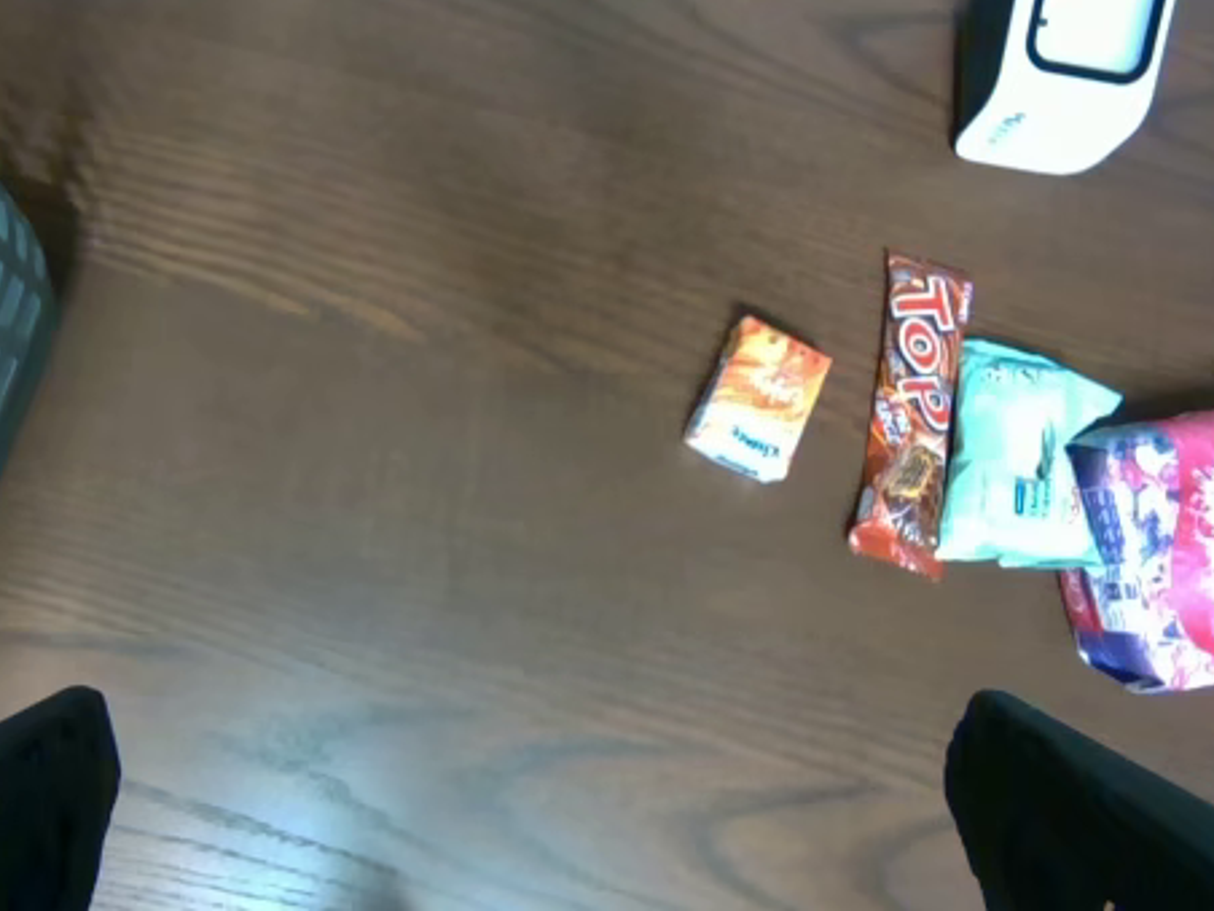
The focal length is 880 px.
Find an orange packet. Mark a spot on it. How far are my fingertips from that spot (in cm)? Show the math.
Where the fingertips would meet: pixel (520, 736), depth ≈ 9.5 cm
Orange packet: pixel (753, 412), depth ≈ 45.7 cm
Forward = object depth - fingertip depth = 45.7 - 9.5 = 36.2 cm
Right of the fingertips ≈ 11.8 cm
Down from the fingertips ≈ -4.2 cm
Straight-line distance = √(forward² + right² + down²) = √(36.2² + 11.8² + (-4.2)²) = 38.3 cm
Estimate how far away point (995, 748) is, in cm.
8.7
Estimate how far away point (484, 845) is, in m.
0.437
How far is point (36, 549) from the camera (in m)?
0.438
